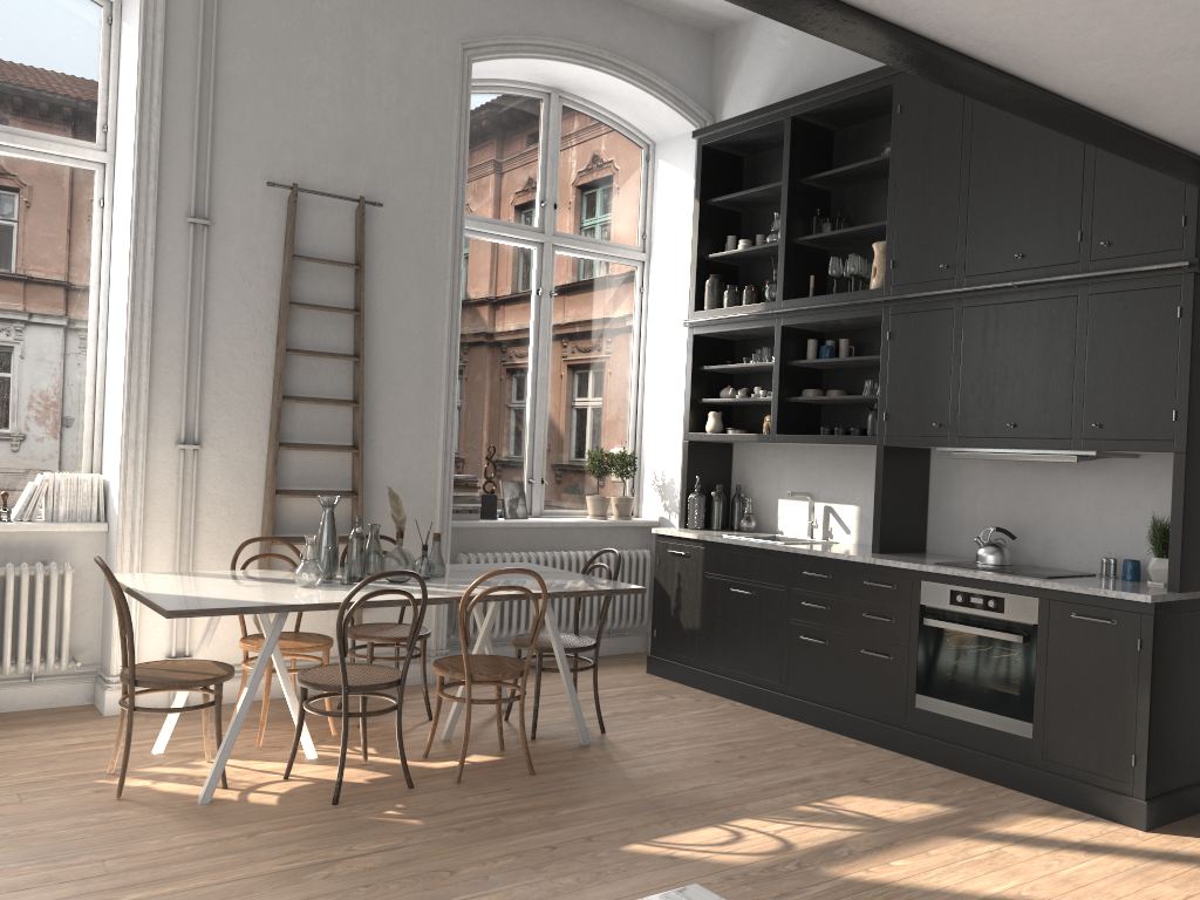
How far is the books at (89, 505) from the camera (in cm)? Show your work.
Endpoints: (87, 474), (87, 522)
True size ≈ 25.3 cm
Size in pixels = 522 − 474 = 48 px
Focal length ≈ 1040 px
Distance = focal length × true size / size in pixels = 1040 × 25.3 / 48 = 548.2 cm
